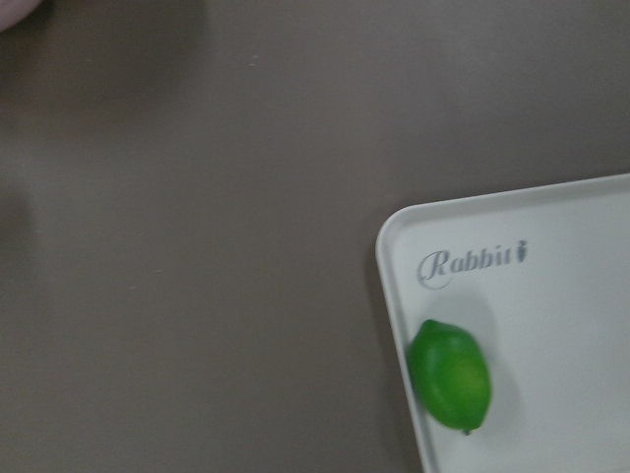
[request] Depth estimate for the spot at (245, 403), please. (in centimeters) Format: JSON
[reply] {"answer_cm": 31.4}
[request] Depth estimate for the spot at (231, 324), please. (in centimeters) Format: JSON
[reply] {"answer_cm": 32.3}
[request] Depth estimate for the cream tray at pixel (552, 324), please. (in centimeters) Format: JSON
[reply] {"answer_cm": 33.6}
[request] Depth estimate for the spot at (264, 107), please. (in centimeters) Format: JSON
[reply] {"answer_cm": 35.2}
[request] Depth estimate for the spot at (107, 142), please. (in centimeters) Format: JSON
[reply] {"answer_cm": 33.9}
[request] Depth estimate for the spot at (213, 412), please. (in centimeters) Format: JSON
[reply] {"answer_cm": 31.2}
